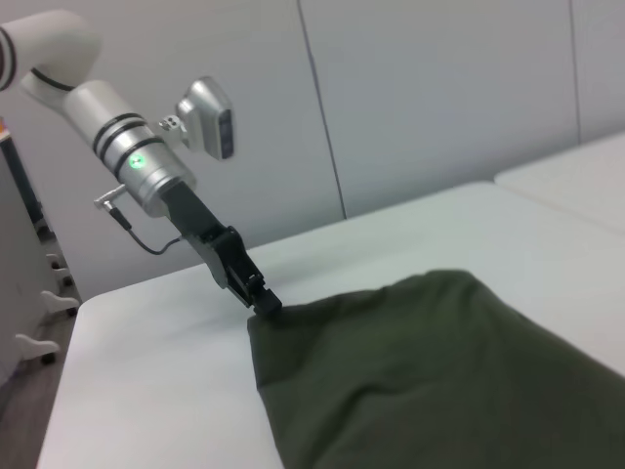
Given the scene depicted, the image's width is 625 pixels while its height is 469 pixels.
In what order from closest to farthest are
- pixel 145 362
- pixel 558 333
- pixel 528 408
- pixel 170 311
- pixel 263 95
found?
pixel 528 408 < pixel 558 333 < pixel 145 362 < pixel 170 311 < pixel 263 95

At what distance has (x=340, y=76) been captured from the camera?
0.838 meters

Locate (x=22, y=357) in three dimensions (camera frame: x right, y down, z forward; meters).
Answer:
(-1.081, 0.443, 2.191)

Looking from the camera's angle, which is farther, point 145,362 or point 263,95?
point 263,95

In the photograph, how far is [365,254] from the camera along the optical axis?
0.719 m

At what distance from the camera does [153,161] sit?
54.2cm

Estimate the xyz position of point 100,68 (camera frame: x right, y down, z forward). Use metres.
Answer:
(-0.277, -0.213, 0.760)

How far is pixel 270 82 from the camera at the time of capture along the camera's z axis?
82.0cm

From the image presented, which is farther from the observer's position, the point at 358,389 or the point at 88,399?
the point at 88,399

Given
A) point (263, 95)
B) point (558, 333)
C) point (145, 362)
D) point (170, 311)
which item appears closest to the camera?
point (558, 333)

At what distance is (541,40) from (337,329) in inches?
23.11

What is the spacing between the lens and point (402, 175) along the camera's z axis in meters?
0.906

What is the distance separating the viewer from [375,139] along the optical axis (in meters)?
0.879

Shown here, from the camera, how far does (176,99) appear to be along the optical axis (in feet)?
2.608

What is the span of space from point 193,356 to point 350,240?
0.274m

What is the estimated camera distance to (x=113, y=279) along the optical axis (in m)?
0.843

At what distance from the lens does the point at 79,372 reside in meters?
0.596

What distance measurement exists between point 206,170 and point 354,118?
0.227 meters

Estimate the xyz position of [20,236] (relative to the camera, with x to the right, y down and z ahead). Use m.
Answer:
(-1.298, 0.003, 2.612)

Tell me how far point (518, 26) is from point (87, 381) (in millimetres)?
738

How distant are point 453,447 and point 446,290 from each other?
21.5 centimetres

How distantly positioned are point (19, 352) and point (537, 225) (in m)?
2.055

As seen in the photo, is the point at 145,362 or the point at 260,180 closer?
the point at 145,362
